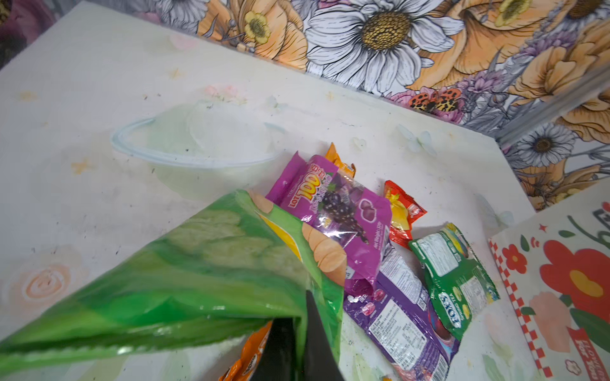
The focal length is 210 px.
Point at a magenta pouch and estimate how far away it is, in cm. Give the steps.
Location: (318, 195)
Edges: (274, 183), (381, 255)
Size in pixels = sqrt((381 - 274)**2 + (255 - 183)**2) = 129 px
True size ~ 16.4 cm
Depth = focal length * true size / size in pixels = 210 * 16.4 / 129 = 26.7 cm
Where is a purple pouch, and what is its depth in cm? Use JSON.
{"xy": [395, 315], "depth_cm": 27.9}
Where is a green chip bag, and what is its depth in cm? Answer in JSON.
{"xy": [462, 290], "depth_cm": 32.6}
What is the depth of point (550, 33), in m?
0.480
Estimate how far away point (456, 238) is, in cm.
38.7
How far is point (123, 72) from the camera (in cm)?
36.9
